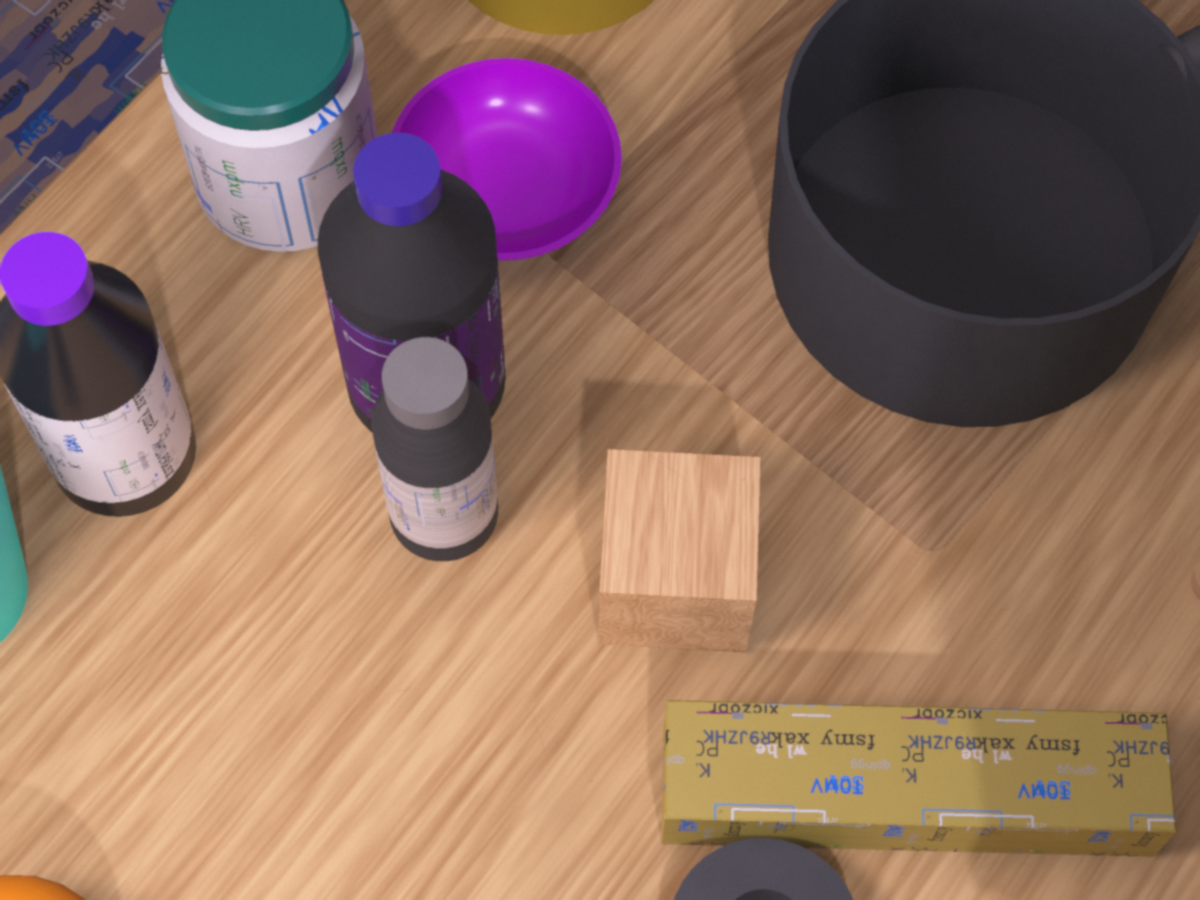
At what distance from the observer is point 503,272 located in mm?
960

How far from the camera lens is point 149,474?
2.917 ft

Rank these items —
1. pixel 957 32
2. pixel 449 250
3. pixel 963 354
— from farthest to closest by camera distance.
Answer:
pixel 957 32 > pixel 963 354 > pixel 449 250

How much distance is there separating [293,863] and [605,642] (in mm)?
146

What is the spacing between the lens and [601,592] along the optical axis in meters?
0.840

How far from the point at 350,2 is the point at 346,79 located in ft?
0.463

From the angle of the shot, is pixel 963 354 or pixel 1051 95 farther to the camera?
pixel 1051 95

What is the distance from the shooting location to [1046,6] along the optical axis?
93.4 cm

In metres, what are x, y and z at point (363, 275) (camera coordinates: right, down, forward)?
(-0.085, -0.062, 0.816)

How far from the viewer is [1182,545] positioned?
35.89 inches

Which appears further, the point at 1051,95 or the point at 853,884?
the point at 1051,95

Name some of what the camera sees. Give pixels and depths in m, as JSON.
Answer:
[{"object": "pot", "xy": [983, 198], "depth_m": 0.972}, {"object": "bottle", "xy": [410, 268], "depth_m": 0.810}]

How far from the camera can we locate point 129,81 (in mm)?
1934

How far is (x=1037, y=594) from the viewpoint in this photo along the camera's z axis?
35.53 inches

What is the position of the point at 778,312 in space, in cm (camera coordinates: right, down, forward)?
(7.5, -5.7, 95.3)

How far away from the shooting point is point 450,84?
3.194 feet

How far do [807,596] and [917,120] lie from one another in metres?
0.225

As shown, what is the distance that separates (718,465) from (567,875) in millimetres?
164
